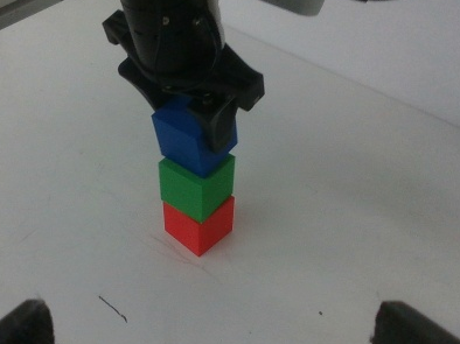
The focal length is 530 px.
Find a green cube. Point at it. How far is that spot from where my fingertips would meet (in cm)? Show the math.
Where the fingertips would meet: at (216, 334), depth ≈ 11.9 cm
Green cube: at (193, 194), depth ≈ 46.2 cm
Ahead = object depth - fingertip depth = 46.2 - 11.9 = 34.3 cm
Right of the fingertips ≈ -0.1 cm
Down from the fingertips ≈ -3.1 cm
Total distance = sqrt(ahead^2 + right^2 + down^2) = sqrt(34.3^2 + (-0.1)^2 + (-3.1)^2) = 34.4 cm
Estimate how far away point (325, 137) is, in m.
0.64
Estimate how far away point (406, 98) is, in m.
0.70
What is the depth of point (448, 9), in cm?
60.1
